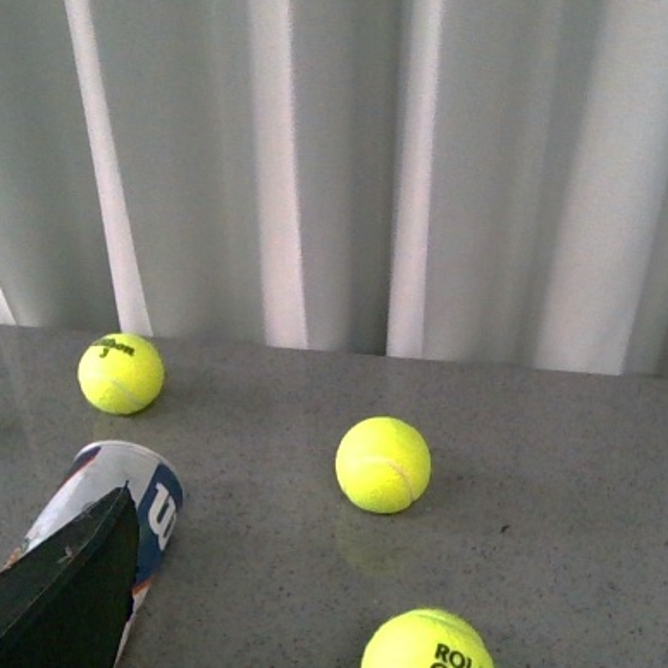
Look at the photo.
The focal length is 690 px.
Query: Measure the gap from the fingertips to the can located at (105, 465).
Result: My estimate: 33.7 cm.
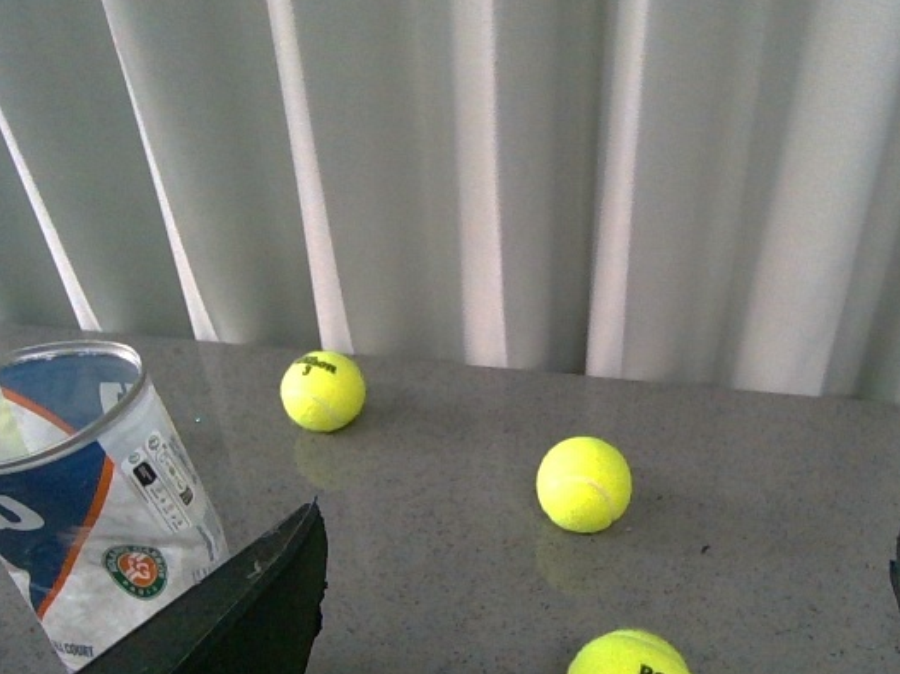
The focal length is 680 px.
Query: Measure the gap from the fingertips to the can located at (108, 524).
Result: My estimate: 24.7 cm.
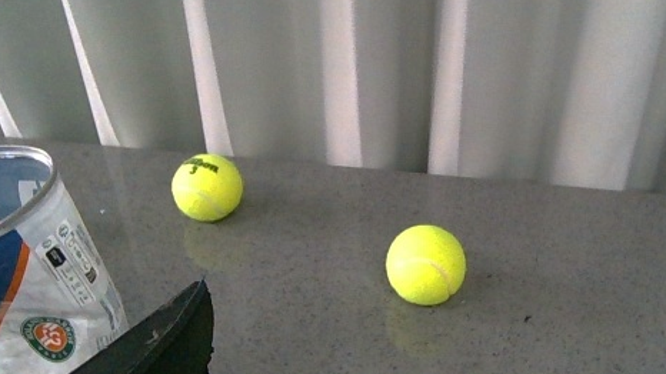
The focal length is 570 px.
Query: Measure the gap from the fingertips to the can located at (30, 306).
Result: My estimate: 25.4 cm.
